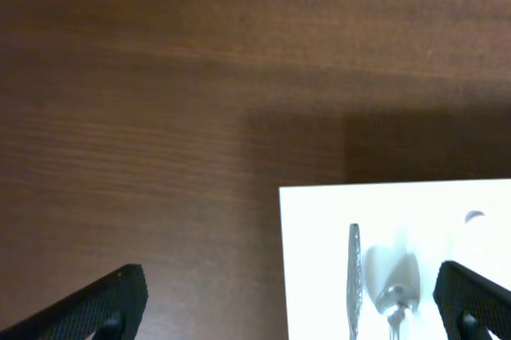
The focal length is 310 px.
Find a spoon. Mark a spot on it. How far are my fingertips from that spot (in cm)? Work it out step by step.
Where the fingertips would meet: at (291, 279), depth: about 9.5 cm
Spoon: at (396, 301), depth: about 21.3 cm
Forward = object depth - fingertip depth = 21.3 - 9.5 = 11.8 cm
Right of the fingertips: about 7.3 cm
Down from the fingertips: about 5.8 cm
Straight-line distance = sqrt(forward^2 + right^2 + down^2) = sqrt(11.8^2 + 7.3^2 + 5.8^2) = 15.0 cm
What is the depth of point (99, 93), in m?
0.227
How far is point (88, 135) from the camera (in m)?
0.231
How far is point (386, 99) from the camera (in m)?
0.203
